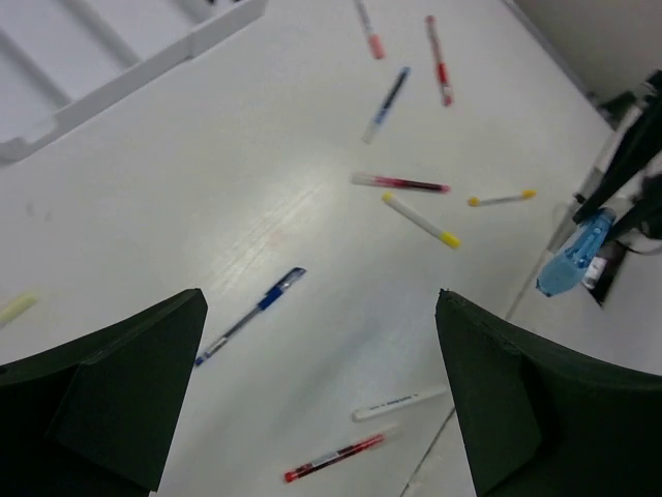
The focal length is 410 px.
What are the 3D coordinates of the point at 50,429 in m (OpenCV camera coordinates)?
(-0.050, 0.032, 0.071)

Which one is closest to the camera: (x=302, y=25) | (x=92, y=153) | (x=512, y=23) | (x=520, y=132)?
(x=92, y=153)

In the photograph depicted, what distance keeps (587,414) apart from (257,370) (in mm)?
391

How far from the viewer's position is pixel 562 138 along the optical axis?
0.67 metres

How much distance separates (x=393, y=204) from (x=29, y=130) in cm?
39.3

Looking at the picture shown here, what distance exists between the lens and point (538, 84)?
0.68 m

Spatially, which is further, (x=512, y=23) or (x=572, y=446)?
(x=512, y=23)

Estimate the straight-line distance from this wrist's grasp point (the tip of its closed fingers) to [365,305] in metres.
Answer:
0.34

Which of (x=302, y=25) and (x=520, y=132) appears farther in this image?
(x=520, y=132)

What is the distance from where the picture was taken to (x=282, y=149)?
48.5cm

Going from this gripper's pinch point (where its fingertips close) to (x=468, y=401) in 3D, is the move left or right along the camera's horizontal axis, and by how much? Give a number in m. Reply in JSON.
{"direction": "right", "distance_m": 0.045}

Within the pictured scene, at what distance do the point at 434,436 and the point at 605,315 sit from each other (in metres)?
0.35

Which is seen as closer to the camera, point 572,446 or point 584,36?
point 572,446

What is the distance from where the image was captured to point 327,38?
545mm

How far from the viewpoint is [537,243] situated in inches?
23.61

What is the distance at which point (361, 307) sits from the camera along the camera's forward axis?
477 millimetres

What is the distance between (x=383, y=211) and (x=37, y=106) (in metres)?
0.39

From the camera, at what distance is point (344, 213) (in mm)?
496

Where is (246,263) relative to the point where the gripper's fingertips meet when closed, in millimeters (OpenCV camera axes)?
(-89, -3, 291)

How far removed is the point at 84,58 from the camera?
42.1 cm

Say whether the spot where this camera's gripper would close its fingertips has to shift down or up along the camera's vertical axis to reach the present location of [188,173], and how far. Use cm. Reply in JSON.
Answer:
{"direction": "up", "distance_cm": 10.0}

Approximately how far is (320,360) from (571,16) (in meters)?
0.77

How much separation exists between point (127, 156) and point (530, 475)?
447mm

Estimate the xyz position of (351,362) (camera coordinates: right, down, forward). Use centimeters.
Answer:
(1.8, 12.9, 45.7)

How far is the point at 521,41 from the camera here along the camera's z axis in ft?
2.27

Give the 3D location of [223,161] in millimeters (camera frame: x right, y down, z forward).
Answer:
(-125, -99, 455)

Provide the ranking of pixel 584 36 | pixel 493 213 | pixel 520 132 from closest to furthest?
1. pixel 493 213
2. pixel 520 132
3. pixel 584 36
